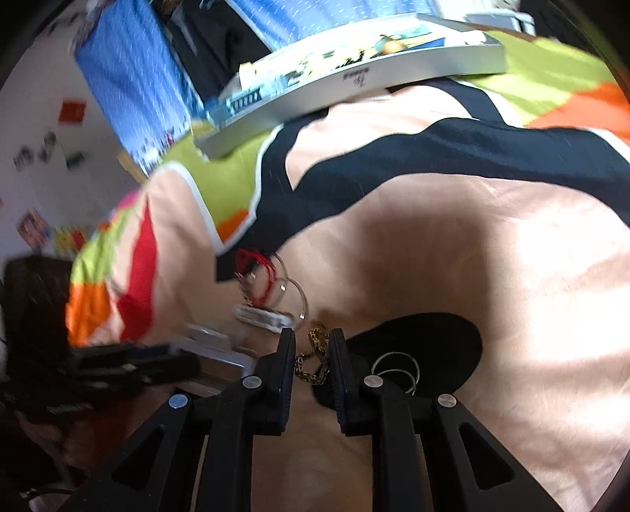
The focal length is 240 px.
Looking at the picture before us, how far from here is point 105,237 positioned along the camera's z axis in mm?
521

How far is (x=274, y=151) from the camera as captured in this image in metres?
0.20

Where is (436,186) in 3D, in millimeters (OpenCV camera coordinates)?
(75, -53, 125)

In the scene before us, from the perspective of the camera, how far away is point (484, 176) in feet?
0.38

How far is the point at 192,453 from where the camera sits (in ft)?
0.17

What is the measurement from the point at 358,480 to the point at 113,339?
0.36m

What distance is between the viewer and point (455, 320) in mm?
110

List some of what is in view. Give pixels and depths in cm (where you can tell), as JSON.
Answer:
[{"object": "silver box", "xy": [354, 82], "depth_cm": 16.1}, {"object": "gold chain", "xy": [315, 356]}]

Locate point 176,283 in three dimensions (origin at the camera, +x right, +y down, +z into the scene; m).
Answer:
(-0.143, 0.010, 0.230)

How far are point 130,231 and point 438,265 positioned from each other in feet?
1.37

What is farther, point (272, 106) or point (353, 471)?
point (272, 106)

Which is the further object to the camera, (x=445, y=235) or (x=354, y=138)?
(x=354, y=138)

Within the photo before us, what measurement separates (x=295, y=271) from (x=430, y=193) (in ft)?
0.36

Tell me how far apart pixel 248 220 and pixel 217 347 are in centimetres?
11.7

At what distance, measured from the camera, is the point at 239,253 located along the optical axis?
21.8 cm

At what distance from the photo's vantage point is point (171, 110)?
2.659 feet

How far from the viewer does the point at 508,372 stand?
0.08 m

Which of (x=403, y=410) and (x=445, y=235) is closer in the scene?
(x=403, y=410)
